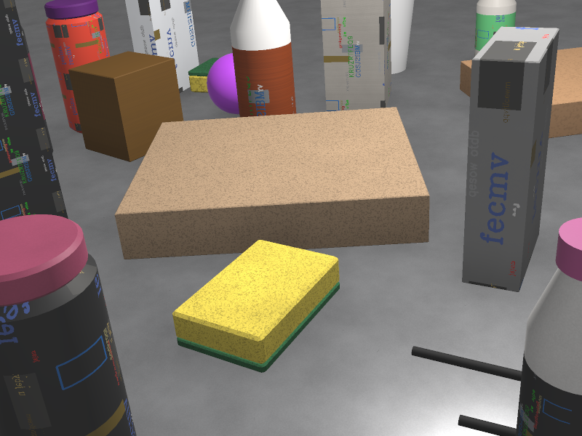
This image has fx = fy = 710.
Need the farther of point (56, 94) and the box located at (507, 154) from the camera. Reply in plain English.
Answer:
When point (56, 94) and the box located at (507, 154) are compared by camera distance, the farther is point (56, 94).
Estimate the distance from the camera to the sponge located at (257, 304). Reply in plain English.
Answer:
The camera sees the sponge located at (257, 304) at a depth of 18.0 inches.
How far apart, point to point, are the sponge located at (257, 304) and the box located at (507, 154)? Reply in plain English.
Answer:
As the crow flies, the sponge located at (257, 304) to the box located at (507, 154) is 7.4 inches.
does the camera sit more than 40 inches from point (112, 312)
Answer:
no
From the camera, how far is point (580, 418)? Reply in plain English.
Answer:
The distance from the camera to point (580, 418) is 11.1 inches.
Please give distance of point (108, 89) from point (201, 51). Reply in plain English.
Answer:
Point (108, 89) and point (201, 51) sit about 18.9 inches from each other.
